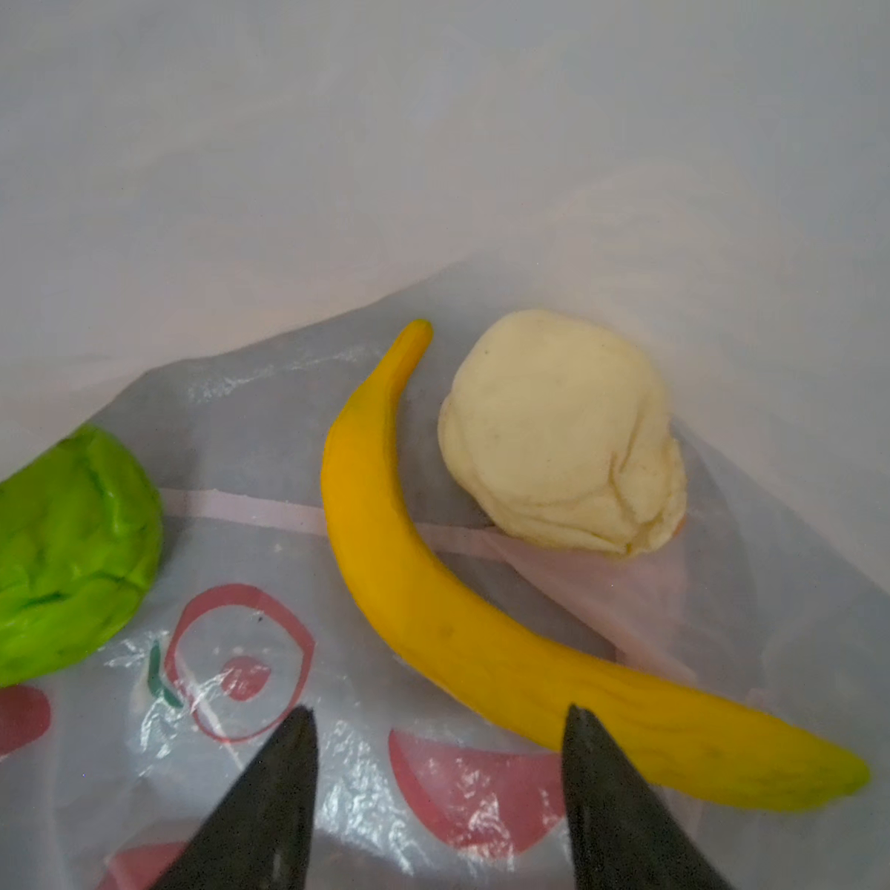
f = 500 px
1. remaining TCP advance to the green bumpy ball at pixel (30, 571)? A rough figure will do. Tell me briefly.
2 inches along the approach axis.
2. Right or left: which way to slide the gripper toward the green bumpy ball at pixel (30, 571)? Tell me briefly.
Left!
